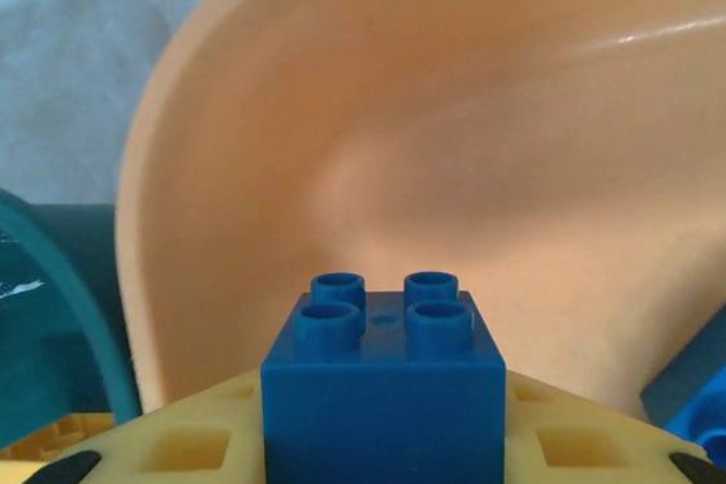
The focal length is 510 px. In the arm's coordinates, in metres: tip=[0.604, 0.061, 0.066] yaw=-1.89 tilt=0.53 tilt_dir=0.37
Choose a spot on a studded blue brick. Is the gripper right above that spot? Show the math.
Studded blue brick: at (384, 405)
Where the gripper would land: (446, 328)
Error right in the image ≈ 0.011 m (measured parallel to the ground, though from here the point appears left of the landing spot)
Error up in the image ≈ 0.014 m (measured parallel to the ground, though from here the point appears below the landing spot)
Image right, in the arm's axes = (cos(yaw), sin(yaw)) = (cos(-1.89), sin(-1.89)) = (-0.314, -0.949)
Image up, in the arm's axes = (-sin(yaw), cos(yaw)) = (0.949, -0.314)
Move = error right · image right + error up · image up = 0.011 · (-0.314, -0.949) + 0.014 · (0.949, -0.314) = (0.010, -0.015) m
Target = tip + move = (0.604, 0.061) + (0.010, -0.015) = (0.614, 0.046) m
Distance to move = √(0.010² + (-0.015)²) = 0.018 m
Lined up (within 0.02 m)? 0.018 < 0.02, so yes
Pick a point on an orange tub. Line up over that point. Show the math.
Orange tub: at (513, 120)
Where the gripper would land: (446, 328)
Error right in the image ≈ 0.017 m
Error up in the image ≈ 0.054 m
Image right, in the arm's axes = (cos(yaw), sin(yaw)) = (cos(-1.89), sin(-1.89)) = (-0.314, -0.949)
Image up, in the arm's axes = (-sin(yaw), cos(yaw)) = (0.949, -0.314)
Move = error right · image right + error up · image up = 0.017 · (-0.314, -0.949) + 0.054 · (0.949, -0.314) = (0.046, -0.033) m
Target = tip + move = (0.604, 0.061) + (0.046, -0.033) = (0.650, 0.028) m
Distance to move = √(0.046² + (-0.033)²) = 0.057 m
Already lined up (within 0.02 m)? 0.057 ≥ 0.02, so no
